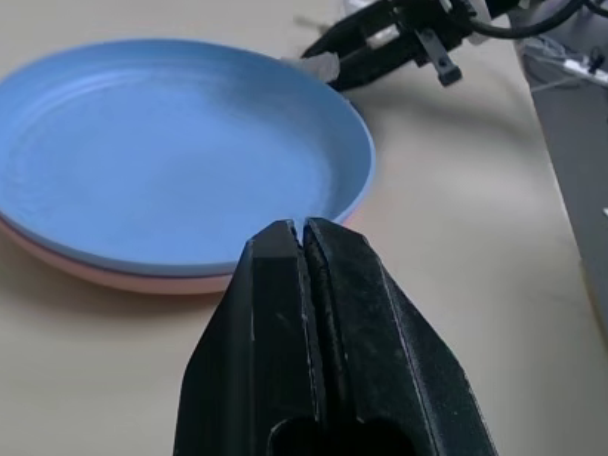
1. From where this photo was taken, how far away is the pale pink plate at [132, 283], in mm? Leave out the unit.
219
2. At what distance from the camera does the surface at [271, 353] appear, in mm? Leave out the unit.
65
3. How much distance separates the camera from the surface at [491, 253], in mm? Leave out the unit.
303
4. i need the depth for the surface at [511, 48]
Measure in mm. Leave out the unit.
514
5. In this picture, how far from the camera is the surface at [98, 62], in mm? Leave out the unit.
331
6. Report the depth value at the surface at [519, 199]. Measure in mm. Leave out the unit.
344
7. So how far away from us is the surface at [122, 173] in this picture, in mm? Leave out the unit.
282
